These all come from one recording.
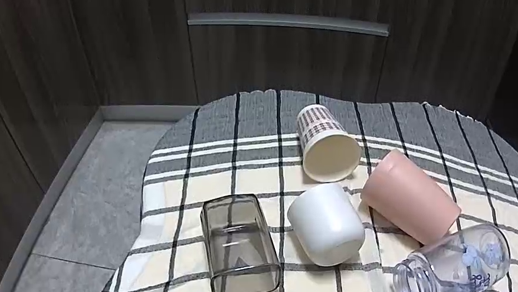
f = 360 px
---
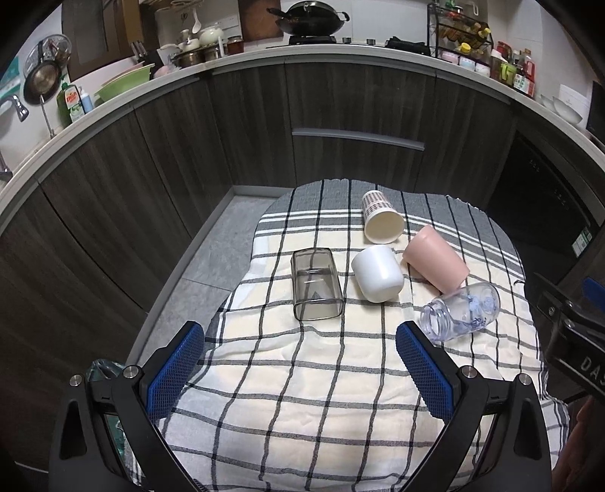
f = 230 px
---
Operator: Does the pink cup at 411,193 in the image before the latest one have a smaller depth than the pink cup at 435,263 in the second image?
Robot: no
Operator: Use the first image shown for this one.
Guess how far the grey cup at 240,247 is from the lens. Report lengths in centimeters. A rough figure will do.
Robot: 39
